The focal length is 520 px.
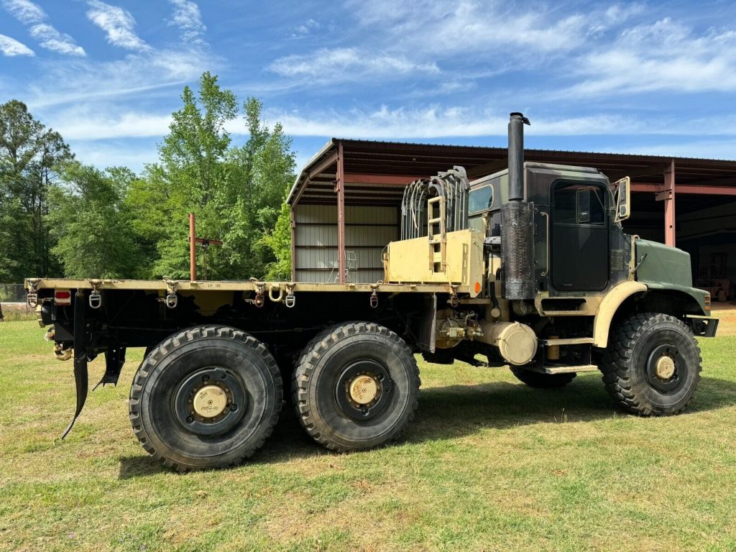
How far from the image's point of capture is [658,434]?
17.1 feet

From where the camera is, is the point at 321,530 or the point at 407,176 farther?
the point at 407,176

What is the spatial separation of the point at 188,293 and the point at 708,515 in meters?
4.23

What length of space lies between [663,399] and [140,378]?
549cm

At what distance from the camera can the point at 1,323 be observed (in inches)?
754

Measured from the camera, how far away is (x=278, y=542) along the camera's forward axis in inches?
123

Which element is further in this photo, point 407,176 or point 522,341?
point 407,176

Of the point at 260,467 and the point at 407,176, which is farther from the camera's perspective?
the point at 407,176

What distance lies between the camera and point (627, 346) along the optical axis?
5.80 metres

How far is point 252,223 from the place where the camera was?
3838cm

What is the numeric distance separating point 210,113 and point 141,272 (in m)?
14.5

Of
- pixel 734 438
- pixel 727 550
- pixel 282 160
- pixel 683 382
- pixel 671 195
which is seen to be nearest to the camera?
pixel 727 550

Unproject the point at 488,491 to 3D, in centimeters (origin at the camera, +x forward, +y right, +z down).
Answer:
(384, 89, 160)

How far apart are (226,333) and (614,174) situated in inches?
715

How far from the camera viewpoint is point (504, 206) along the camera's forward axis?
17.7 ft

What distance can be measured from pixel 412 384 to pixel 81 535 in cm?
284

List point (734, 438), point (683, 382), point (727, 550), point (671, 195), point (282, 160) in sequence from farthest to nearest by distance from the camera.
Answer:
point (282, 160)
point (671, 195)
point (683, 382)
point (734, 438)
point (727, 550)

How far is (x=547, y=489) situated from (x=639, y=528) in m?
0.70

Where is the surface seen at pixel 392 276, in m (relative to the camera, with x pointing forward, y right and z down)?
(6.64, 0.32, 0.00)

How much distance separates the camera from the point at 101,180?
4394 cm

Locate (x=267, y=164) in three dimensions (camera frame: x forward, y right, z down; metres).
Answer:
(39.84, -7.71, -8.54)

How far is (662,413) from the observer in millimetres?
5867

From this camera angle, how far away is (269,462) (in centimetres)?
450
